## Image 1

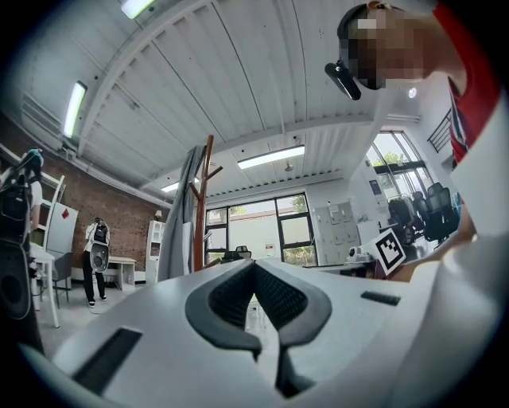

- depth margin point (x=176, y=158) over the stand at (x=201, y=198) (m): 1.8
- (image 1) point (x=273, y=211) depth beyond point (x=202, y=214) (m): 3.2
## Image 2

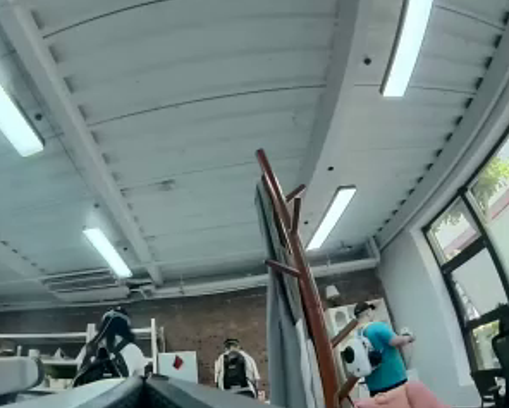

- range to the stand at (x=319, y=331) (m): 0.5
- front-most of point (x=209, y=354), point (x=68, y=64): point (x=68, y=64)
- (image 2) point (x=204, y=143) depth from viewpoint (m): 2.2
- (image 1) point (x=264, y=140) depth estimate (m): 1.9
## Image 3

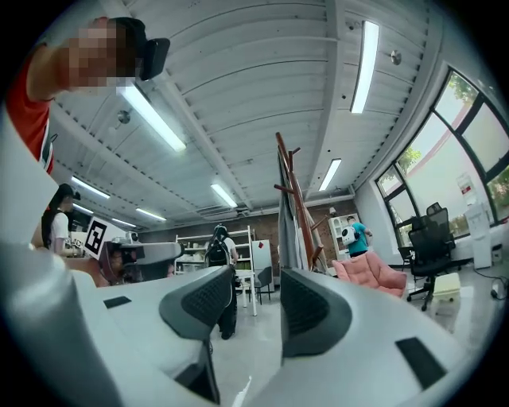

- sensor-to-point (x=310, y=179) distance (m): 3.1
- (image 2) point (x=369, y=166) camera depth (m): 3.2
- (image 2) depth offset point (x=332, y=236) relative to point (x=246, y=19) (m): 2.8
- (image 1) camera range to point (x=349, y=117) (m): 1.5
